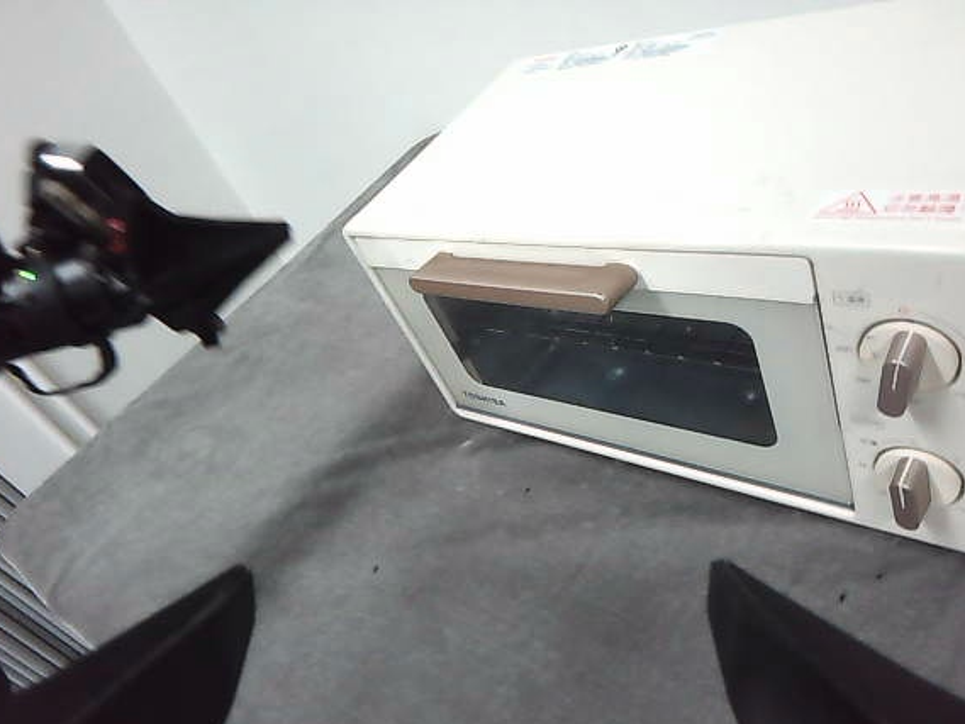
### Does reaching the handle at (585, 289) mean moving the hand left or right? Reply in plain English.
I'd say right.

### How far is the handle at (585, 289) in front of your fingers, counting only the gripper's forward direction? No need to be exact. Reply in plain English.
Still 0.25m.

